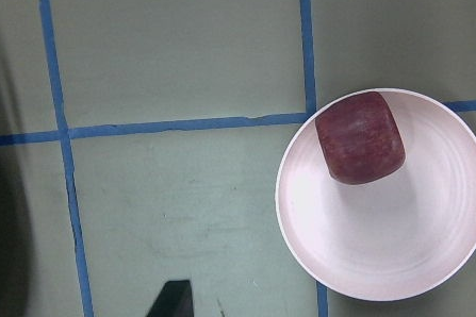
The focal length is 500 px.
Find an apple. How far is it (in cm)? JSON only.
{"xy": [362, 145], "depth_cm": 39.3}
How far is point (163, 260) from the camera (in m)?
0.498
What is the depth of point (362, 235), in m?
0.484
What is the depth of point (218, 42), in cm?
46.0
